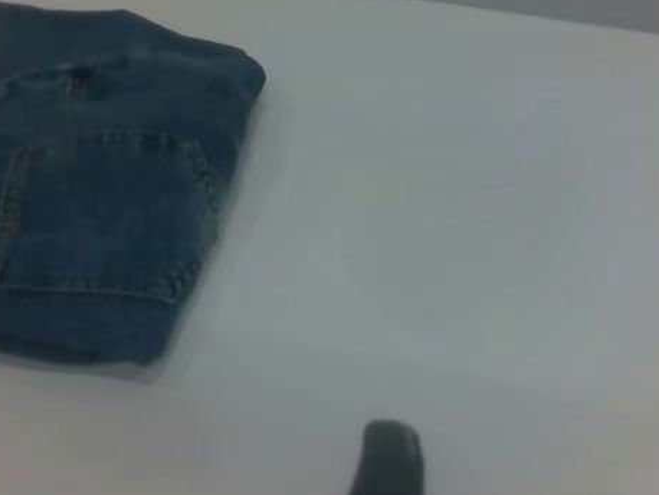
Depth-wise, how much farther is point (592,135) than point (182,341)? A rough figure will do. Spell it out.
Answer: thirteen centimetres
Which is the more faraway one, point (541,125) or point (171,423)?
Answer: point (541,125)
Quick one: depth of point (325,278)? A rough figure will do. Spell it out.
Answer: fifty-four centimetres
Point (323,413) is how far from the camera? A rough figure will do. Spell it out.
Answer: forty-eight centimetres
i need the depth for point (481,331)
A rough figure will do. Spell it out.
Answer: fifty-two centimetres
